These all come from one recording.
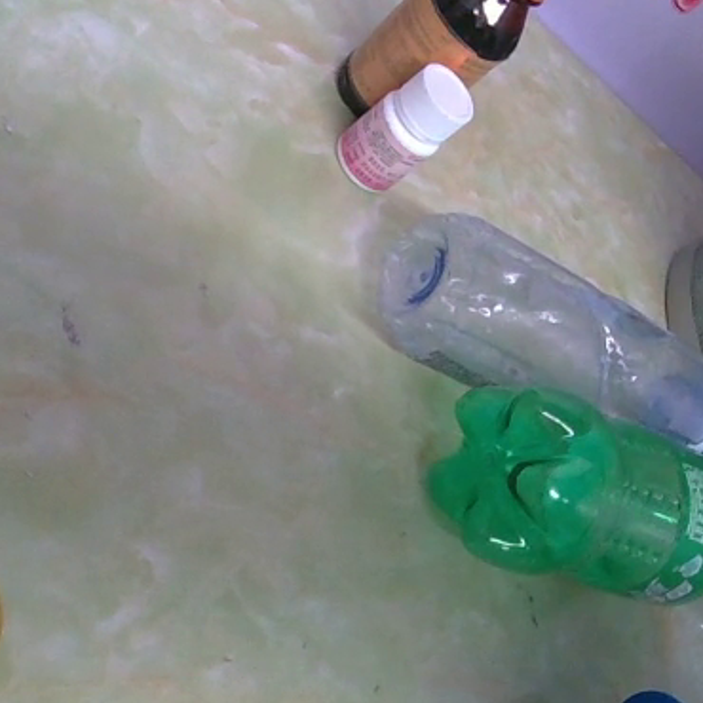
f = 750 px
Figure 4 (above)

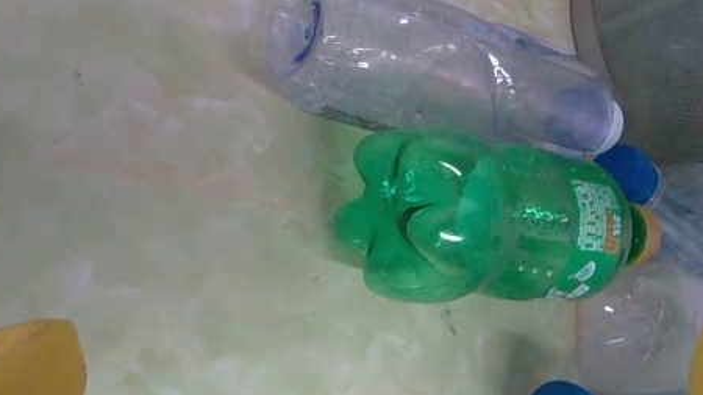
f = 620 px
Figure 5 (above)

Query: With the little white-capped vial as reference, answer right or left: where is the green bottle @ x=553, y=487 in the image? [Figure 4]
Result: Right
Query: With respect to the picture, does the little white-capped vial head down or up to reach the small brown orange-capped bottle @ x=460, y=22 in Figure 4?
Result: Up
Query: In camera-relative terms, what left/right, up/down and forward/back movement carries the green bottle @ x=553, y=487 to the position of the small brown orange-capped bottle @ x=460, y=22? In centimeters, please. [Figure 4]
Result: Left 2.1 centimeters, up 15.7 centimeters, forward 4.8 centimeters
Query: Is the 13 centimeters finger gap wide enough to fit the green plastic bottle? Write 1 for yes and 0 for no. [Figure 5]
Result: 1
